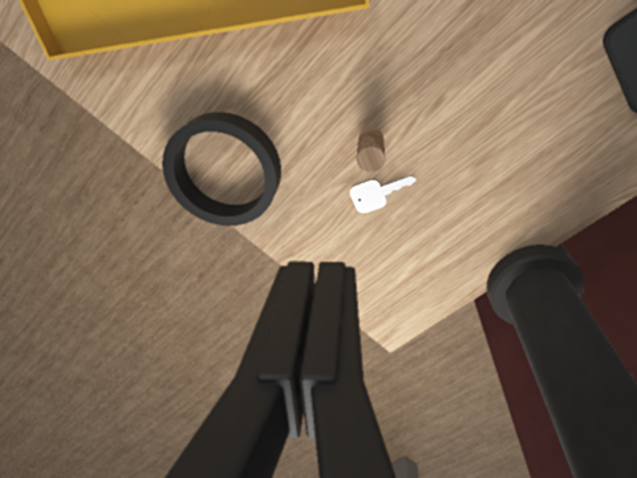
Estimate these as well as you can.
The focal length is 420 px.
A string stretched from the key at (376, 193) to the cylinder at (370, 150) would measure 7 cm.
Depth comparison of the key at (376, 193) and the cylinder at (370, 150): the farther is the key.
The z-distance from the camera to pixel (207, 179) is 39 cm.
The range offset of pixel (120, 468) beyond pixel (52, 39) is 192 cm.
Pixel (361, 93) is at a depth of 33 cm.
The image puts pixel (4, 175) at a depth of 142 cm.
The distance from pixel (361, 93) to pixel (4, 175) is 148 cm.
